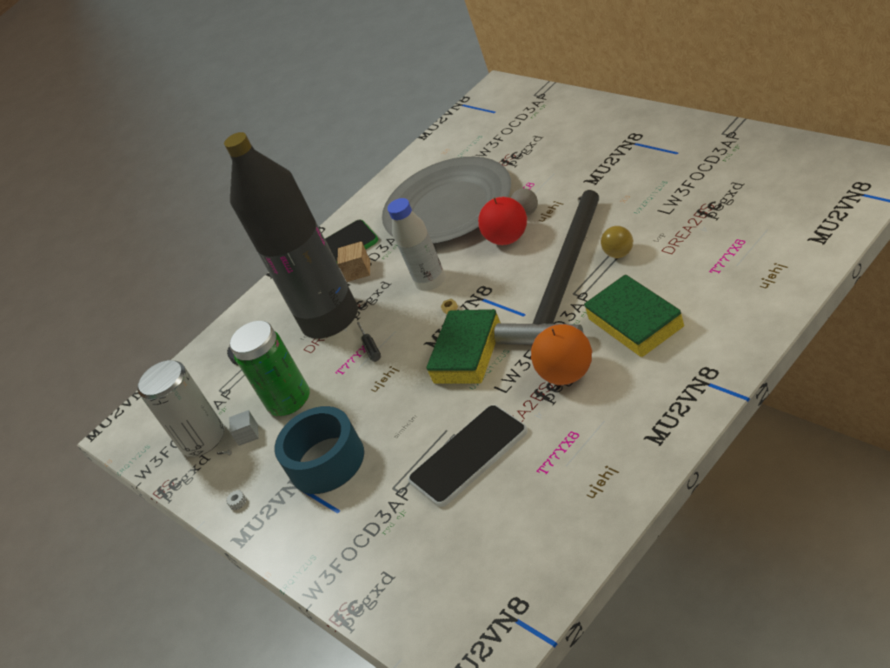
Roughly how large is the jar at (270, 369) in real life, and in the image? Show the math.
True size ~ 13.3 cm
Edges: (243, 325), (297, 411)
Size in pixels = sqrt((297 - 243)**2 + (411 - 325)**2) = 102 px
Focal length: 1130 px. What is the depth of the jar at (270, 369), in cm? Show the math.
Depth = focal length * true size / size in pixels = 1130 * 13.3 / 102 = 147.3 cm
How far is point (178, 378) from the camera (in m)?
1.42
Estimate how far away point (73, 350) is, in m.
2.93
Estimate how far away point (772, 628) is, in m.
1.78
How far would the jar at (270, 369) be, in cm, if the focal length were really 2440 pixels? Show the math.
Depth = focal length * true size / size in pixels = 2440 * 13.3 / 102 = 318.2 cm
